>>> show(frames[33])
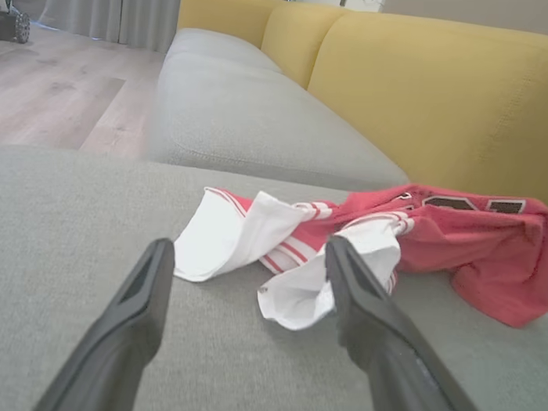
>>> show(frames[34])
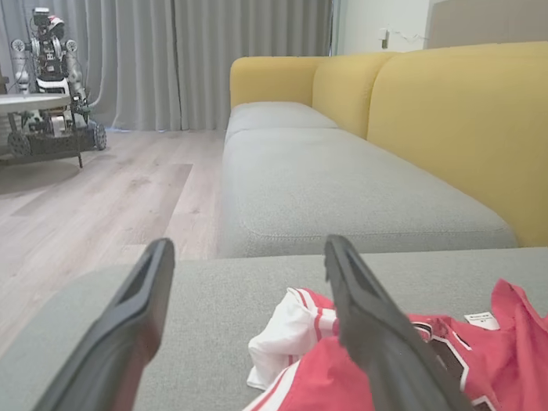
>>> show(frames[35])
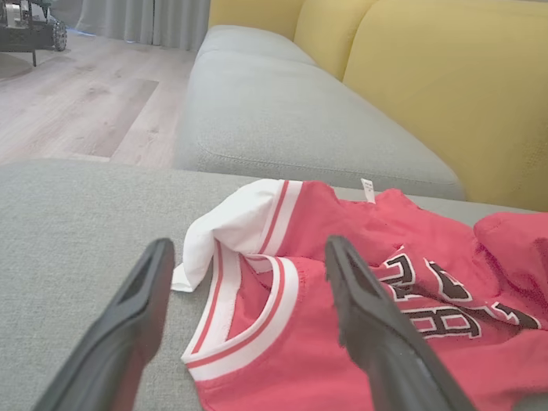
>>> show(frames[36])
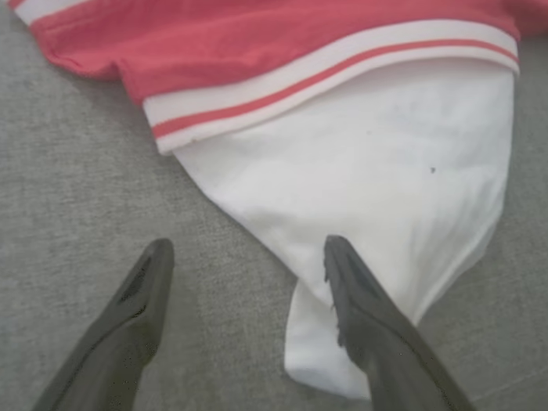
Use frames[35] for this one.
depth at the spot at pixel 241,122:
28.2 in
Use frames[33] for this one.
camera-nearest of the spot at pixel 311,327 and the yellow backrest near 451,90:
The spot at pixel 311,327
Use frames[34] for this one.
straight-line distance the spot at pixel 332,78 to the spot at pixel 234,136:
35.5 in
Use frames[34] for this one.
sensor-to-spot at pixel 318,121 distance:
71.1 in
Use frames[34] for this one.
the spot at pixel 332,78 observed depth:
86.1 in
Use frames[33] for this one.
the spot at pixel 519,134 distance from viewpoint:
28.4 in
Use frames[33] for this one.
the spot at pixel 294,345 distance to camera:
10.8 in
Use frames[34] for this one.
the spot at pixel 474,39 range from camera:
55.5 in
